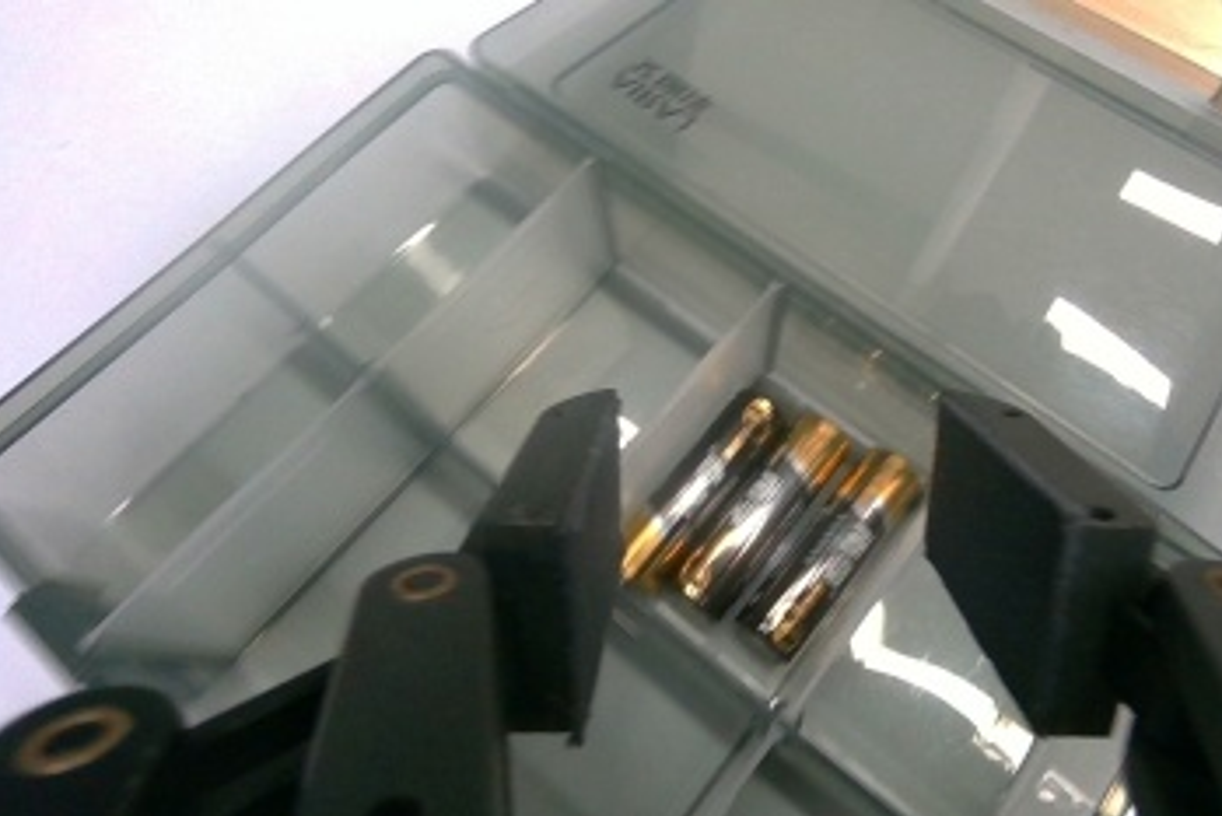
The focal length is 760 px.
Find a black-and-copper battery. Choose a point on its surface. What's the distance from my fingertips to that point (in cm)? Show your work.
Where the fingertips would meet: at (766, 464), depth ≈ 11.2 cm
Black-and-copper battery: at (737, 541), depth ≈ 15.7 cm
Forward = object depth - fingertip depth = 15.7 - 11.2 = 4.5 cm
Right of the fingertips ≈ -0.2 cm
Down from the fingertips ≈ 1.8 cm
Distance = √(forward² + right² + down²) = √(4.5² + (-0.2)² + 1.8²) = 4.9 cm
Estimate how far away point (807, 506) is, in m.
0.16
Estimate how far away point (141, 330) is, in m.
0.15
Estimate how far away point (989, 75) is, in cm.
21.3
